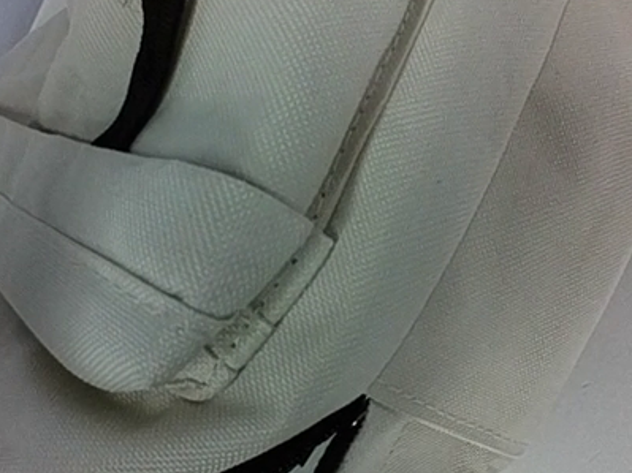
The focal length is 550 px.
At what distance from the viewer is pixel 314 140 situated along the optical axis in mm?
86

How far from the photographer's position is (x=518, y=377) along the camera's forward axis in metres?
0.13

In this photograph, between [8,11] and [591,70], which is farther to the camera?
[8,11]

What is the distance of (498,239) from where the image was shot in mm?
122

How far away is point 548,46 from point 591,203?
4.0 cm

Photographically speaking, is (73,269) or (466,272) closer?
(73,269)

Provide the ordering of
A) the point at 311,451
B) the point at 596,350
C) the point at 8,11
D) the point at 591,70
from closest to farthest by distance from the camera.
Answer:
the point at 311,451
the point at 591,70
the point at 596,350
the point at 8,11

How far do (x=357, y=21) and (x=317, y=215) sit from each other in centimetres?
3.5

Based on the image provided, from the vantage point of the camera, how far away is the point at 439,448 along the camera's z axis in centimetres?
12.5

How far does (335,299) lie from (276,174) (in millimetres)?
25

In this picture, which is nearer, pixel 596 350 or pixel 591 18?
pixel 591 18

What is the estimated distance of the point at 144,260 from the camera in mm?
81

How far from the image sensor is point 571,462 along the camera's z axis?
0.19 meters

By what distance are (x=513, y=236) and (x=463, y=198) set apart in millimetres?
23

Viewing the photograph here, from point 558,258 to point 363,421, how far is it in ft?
0.20

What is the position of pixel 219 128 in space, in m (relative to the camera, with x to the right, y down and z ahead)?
(-0.016, -0.018, 0.089)

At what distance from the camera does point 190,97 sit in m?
0.10

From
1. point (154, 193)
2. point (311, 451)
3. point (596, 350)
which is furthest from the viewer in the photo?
point (596, 350)

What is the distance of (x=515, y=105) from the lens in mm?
115

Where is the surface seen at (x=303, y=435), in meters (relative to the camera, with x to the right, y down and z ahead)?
(-0.002, 0.038, 0.099)

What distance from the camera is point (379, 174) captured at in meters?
0.10

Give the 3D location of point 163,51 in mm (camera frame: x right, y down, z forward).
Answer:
(-29, -36, 98)
